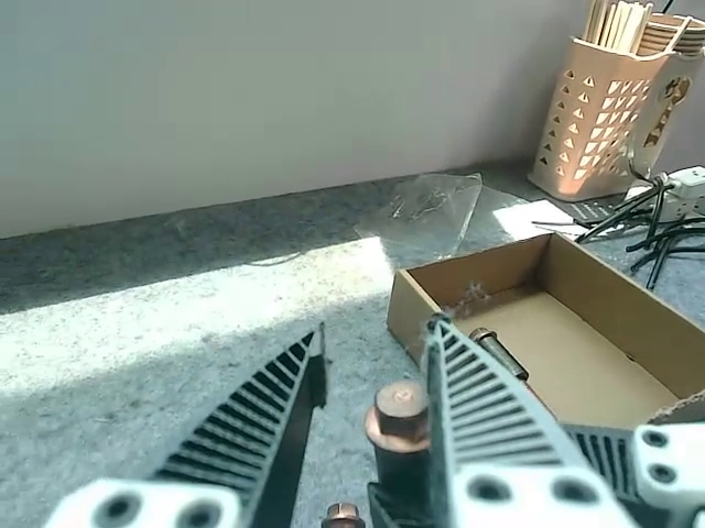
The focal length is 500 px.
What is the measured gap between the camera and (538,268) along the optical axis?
0.409m

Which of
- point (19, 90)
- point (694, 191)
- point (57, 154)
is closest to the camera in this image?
point (19, 90)

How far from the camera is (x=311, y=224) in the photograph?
18.37 inches

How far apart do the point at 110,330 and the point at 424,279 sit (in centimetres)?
21.4

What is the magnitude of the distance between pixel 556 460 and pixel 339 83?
1.466 feet

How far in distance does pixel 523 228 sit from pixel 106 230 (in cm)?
38.7

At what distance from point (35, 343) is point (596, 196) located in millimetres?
558

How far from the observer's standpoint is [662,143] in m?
0.579

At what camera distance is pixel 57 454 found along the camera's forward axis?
256mm

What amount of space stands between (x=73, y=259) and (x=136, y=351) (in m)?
0.123

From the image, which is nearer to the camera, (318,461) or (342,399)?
(318,461)

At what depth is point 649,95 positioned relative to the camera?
515 millimetres

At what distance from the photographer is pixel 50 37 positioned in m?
0.350

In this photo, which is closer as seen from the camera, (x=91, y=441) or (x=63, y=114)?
(x=91, y=441)

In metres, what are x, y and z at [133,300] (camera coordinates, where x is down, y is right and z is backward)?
(0.027, -0.158, -0.358)

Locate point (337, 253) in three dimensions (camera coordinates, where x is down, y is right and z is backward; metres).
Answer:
(-0.009, -0.013, -0.431)

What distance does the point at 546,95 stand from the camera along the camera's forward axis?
608 mm

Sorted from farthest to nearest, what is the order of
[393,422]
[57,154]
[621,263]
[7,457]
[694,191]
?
1. [694,191]
2. [621,263]
3. [57,154]
4. [7,457]
5. [393,422]

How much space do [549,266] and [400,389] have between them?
309 millimetres

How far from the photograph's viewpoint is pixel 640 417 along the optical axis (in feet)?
1.017

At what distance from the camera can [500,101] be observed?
0.580 meters

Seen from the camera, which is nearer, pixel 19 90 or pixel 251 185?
pixel 19 90

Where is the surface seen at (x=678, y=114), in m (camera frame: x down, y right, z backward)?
(-0.168, 0.367, -0.561)
